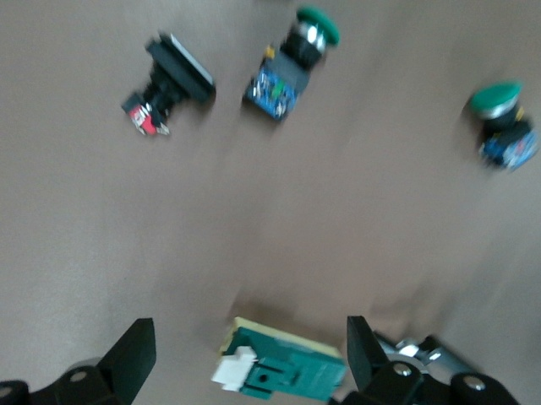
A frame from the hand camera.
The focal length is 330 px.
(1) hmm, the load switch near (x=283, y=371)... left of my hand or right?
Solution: right
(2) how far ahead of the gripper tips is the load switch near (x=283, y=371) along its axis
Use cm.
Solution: about 10.8 cm
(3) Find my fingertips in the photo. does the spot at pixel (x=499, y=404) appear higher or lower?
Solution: lower
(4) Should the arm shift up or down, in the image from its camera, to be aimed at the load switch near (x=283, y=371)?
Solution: down
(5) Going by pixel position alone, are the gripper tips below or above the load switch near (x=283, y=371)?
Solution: above
